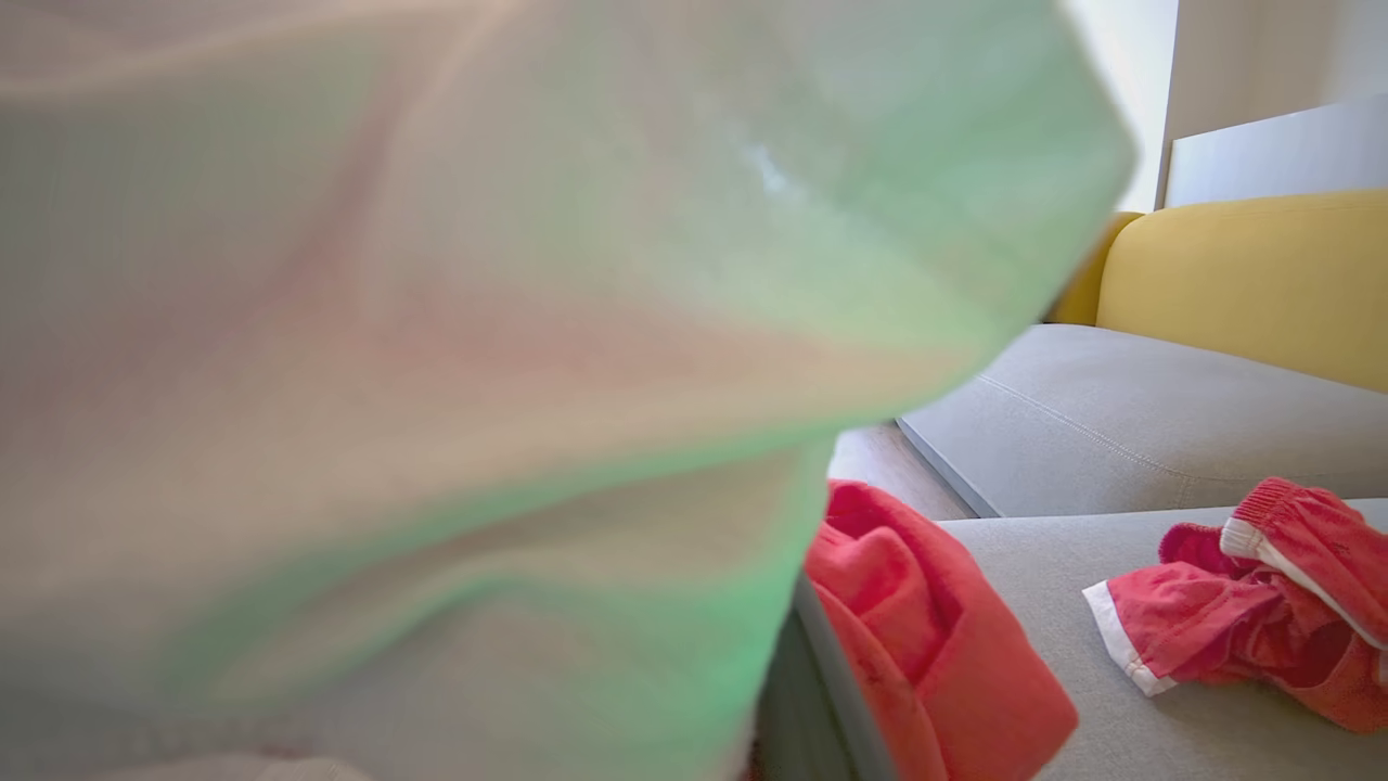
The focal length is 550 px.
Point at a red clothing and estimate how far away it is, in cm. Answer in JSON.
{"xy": [1260, 600], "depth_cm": 25.2}
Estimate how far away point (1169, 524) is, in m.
0.468
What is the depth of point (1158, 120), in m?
1.724
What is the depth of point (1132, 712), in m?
0.285
